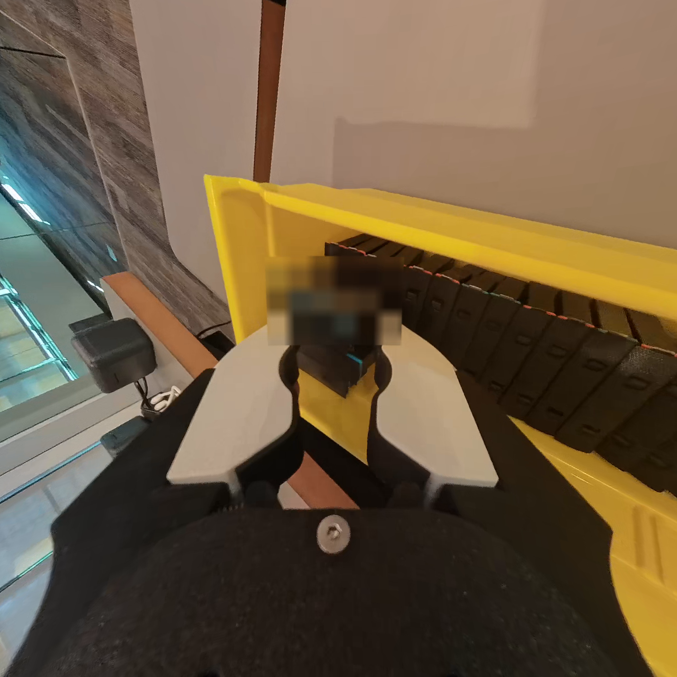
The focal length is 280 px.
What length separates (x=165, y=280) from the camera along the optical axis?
226.0cm

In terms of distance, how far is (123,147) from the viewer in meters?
1.717

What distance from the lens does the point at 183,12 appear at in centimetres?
20.5

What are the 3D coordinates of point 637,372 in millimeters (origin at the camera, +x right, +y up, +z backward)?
(108, -12, -103)

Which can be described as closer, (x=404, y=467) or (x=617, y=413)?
(x=404, y=467)

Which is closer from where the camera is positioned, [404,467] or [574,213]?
[404,467]

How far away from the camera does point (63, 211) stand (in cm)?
327.9

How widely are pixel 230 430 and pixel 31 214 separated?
6711 mm

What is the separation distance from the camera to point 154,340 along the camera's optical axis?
0.319 meters

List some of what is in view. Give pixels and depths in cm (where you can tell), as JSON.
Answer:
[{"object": "yellow bin", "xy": [476, 235]}, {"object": "black battery", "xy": [329, 370], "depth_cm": 15.1}, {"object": "black box", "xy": [113, 352], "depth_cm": 30.2}]

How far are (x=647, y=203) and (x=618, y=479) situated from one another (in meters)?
0.113

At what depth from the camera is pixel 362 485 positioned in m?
0.266

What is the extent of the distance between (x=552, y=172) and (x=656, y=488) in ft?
0.453

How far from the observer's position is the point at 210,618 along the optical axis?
4.0 centimetres

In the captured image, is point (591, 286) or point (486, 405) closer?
point (591, 286)

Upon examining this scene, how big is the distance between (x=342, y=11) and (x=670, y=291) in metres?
0.194

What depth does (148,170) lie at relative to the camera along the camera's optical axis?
5.446 feet

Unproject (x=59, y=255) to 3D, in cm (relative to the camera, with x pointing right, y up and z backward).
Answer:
(-459.4, 137.1, -467.0)
